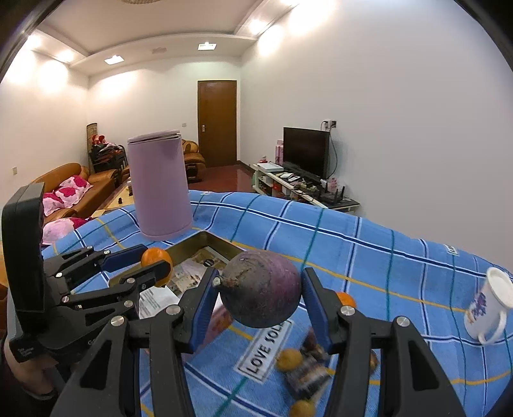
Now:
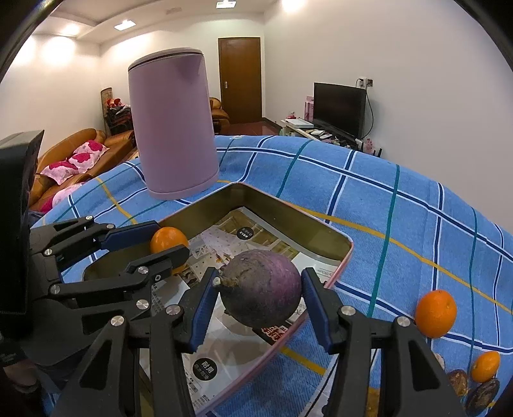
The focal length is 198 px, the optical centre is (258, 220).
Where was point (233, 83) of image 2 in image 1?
[210, 126]
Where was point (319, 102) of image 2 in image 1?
[288, 146]
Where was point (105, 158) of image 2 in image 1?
[89, 195]
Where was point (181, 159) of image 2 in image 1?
[166, 213]
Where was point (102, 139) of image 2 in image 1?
[86, 175]
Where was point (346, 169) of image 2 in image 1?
[280, 217]
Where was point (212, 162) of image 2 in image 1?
[187, 214]
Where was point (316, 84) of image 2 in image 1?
[285, 128]
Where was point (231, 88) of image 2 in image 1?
[208, 131]
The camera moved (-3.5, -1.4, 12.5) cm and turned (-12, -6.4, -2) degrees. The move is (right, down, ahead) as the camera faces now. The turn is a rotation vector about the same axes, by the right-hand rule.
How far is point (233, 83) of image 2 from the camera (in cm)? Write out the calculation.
In image 1: (210, 126)
Lens distortion: too large to triangulate
Depth ≈ 333.5 cm
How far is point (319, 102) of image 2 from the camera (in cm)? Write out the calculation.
In image 1: (288, 146)
Lens distortion: too large to triangulate
Depth ≈ 171.5 cm
